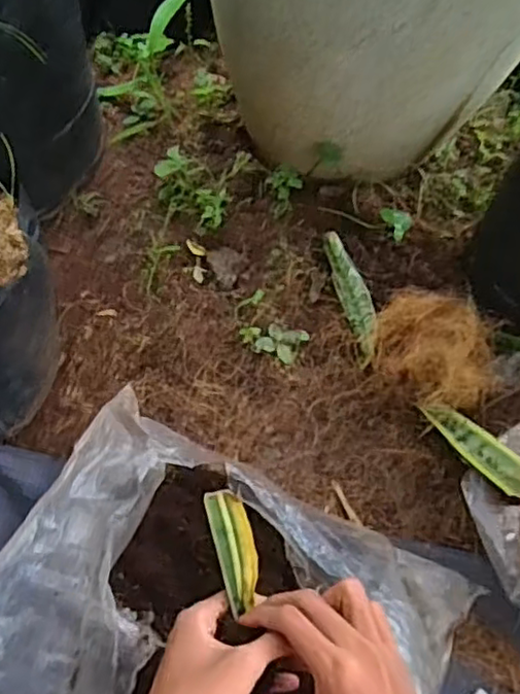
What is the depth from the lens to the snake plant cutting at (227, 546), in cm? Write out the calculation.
Edge pixels: (221, 490), (251, 609)
Actual size parallel to the image plane ≈ 9.2 cm
Size in pixels = √((251 - 221)² + (609 - 490)²) = 123 px
Focal length ≈ 670 px
Depth = focal length × actual size / size in pixels = 670 × 9.2 / 123 = 50.1 cm
